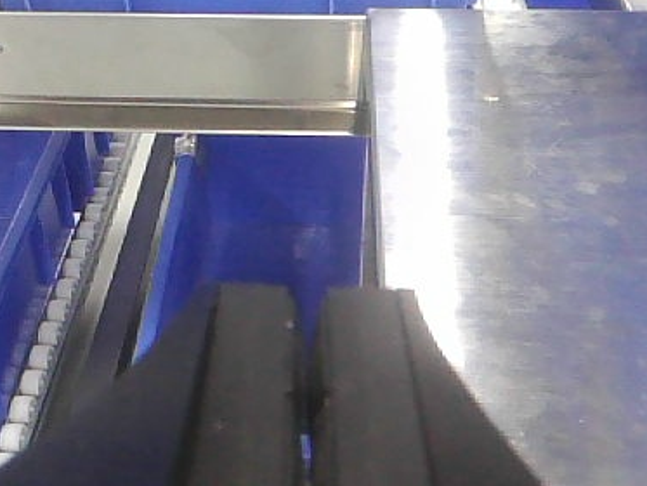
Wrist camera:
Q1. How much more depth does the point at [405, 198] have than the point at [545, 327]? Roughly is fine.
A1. approx. 6cm

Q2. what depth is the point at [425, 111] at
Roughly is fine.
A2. approx. 42cm

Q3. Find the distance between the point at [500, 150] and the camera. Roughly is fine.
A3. approx. 39cm

